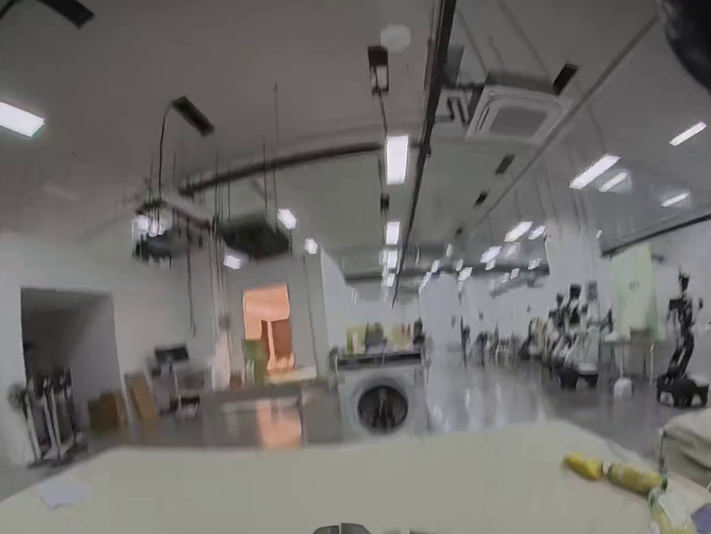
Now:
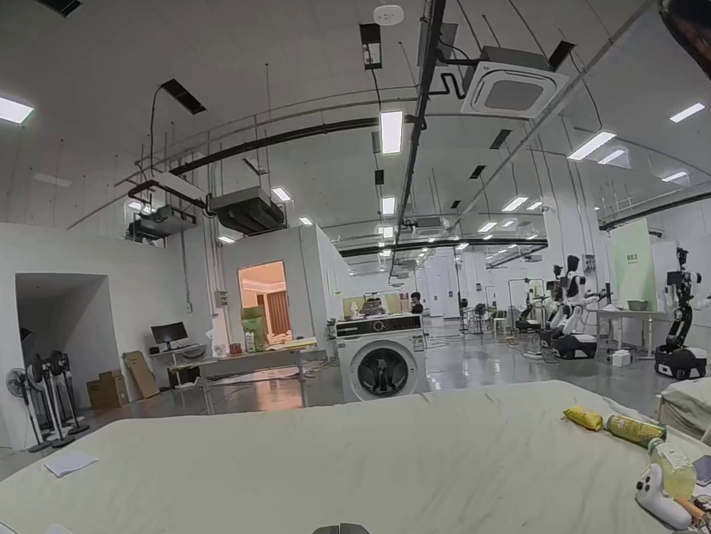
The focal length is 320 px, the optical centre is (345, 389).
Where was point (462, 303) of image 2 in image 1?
[464, 331]
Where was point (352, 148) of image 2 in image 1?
[358, 173]
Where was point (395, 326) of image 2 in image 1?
[397, 360]
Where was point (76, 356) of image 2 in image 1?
[78, 373]
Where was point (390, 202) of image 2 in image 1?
[395, 228]
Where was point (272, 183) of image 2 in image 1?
[279, 207]
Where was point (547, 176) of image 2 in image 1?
[550, 201]
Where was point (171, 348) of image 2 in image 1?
[173, 371]
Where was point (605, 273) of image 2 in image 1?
[607, 301]
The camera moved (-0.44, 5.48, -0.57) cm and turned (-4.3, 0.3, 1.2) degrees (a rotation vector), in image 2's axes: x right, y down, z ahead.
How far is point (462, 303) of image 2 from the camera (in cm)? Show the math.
In image 1: (464, 331)
Lens distortion: too large to triangulate
Depth ≈ 746.7 cm
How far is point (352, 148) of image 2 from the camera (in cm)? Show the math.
In image 1: (358, 173)
Lens distortion: too large to triangulate
Depth ≈ 659.1 cm
